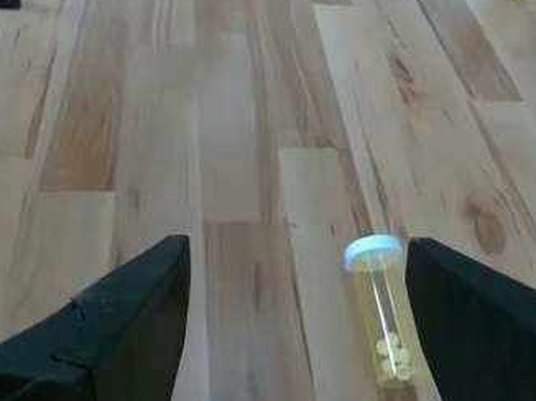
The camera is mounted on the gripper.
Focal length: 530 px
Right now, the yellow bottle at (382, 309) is 6.0 in from the gripper tips.
